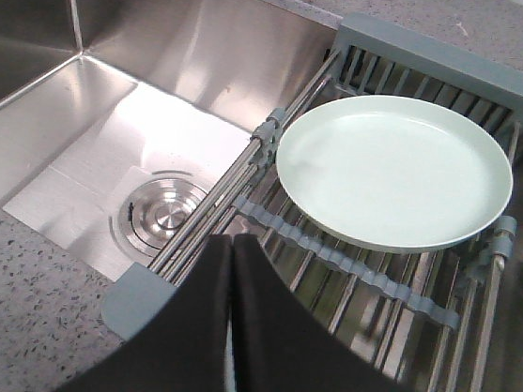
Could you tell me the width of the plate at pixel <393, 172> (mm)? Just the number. 167
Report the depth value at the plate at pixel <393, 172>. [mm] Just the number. 380
